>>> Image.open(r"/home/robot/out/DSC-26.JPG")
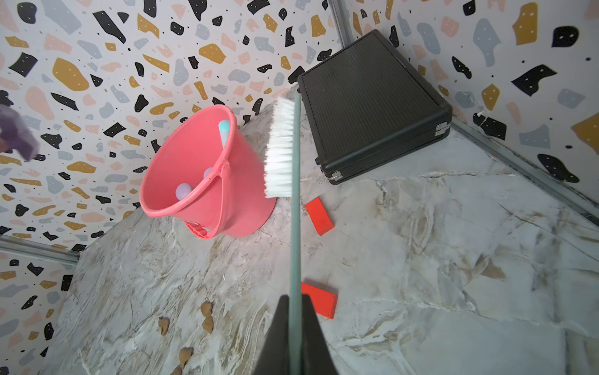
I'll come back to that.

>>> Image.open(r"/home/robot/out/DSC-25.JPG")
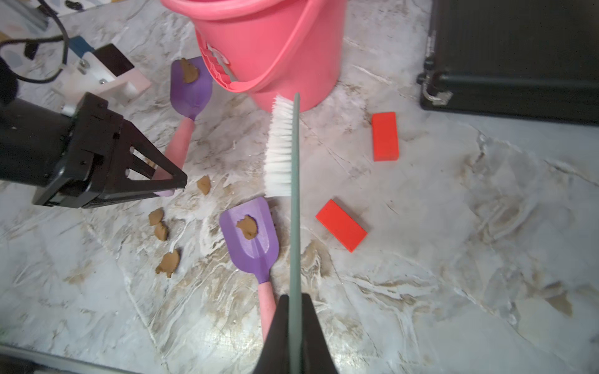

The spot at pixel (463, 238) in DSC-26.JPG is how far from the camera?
Roughly 27.3 centimetres

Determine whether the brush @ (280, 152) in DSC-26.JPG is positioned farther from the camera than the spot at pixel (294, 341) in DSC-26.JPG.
Yes

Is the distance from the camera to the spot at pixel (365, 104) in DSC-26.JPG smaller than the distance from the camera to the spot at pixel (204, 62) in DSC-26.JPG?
Yes

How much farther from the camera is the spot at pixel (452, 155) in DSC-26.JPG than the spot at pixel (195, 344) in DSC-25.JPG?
5.4 centimetres

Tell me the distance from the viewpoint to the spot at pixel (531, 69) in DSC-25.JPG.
Roughly 21.2 centimetres

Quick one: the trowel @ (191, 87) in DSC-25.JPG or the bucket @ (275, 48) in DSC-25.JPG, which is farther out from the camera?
The trowel

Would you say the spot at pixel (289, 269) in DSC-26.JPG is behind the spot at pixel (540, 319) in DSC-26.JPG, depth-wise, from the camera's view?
Yes

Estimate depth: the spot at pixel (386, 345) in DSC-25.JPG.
Roughly 22.9 centimetres

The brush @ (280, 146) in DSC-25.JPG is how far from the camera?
Roughly 12.3 centimetres

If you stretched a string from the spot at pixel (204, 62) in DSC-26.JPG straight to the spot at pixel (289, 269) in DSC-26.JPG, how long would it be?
Roughly 53.0 centimetres

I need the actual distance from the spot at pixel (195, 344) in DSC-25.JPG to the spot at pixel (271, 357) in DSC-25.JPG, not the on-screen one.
Roughly 28.4 centimetres

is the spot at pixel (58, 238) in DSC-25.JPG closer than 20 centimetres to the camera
No

